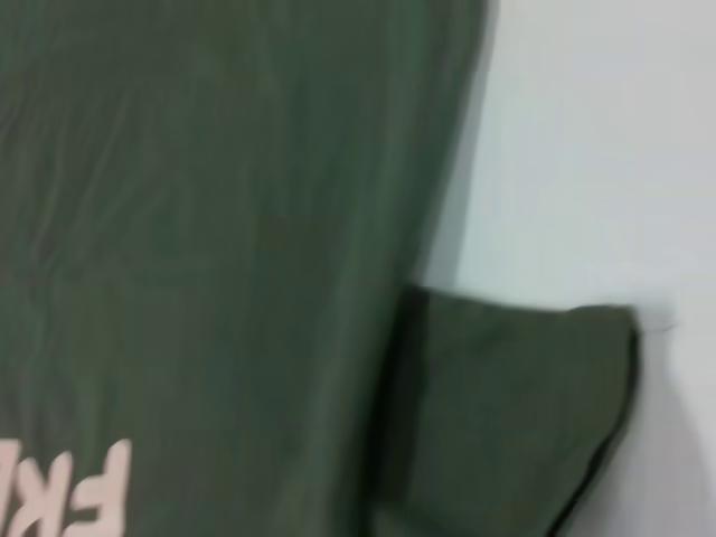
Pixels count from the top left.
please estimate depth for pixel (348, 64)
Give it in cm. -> 34.4
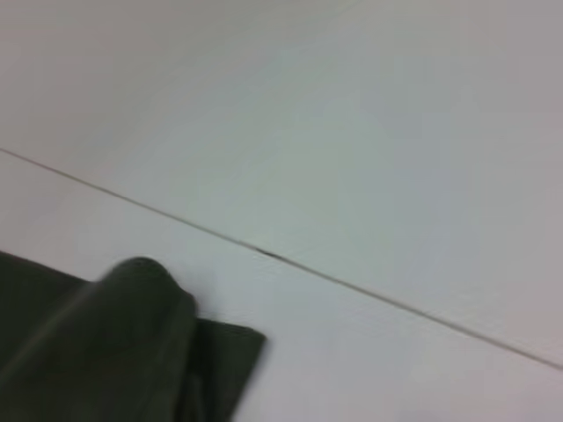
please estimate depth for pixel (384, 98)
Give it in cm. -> 45.3
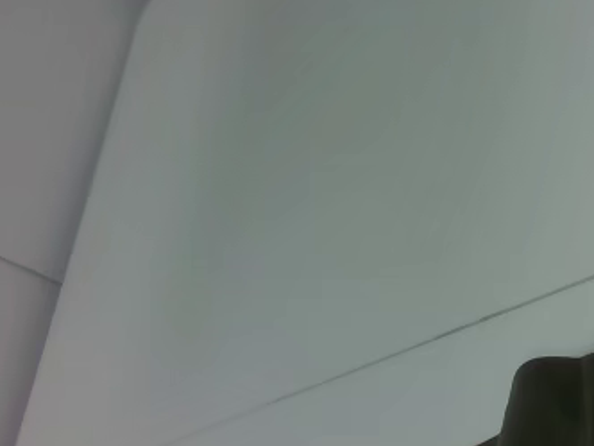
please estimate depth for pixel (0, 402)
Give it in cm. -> 101.9
